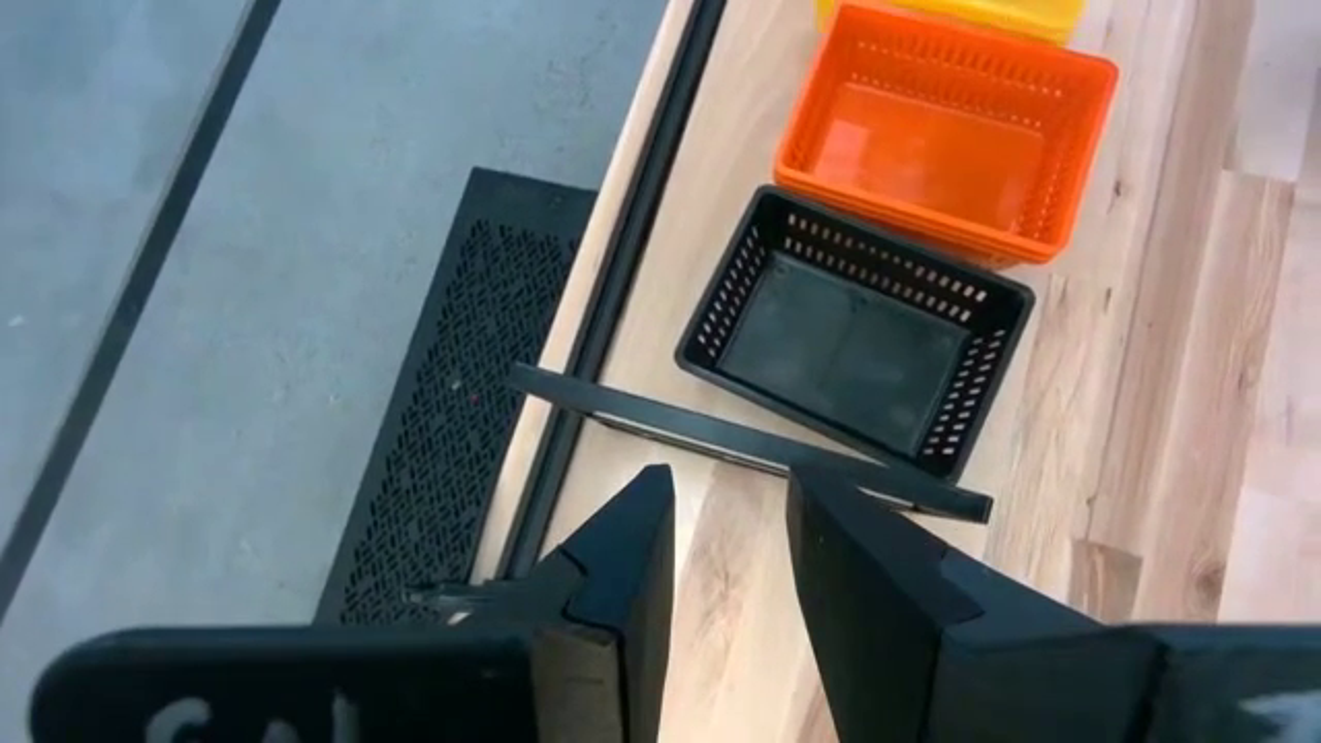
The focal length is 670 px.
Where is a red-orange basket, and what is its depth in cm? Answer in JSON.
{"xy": [946, 122], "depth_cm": 41.6}
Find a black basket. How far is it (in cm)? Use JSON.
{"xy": [851, 327], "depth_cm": 40.7}
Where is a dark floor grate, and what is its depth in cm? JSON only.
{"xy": [521, 219], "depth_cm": 81.4}
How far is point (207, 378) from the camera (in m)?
1.498
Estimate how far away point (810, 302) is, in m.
0.412
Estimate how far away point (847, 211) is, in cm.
36.6
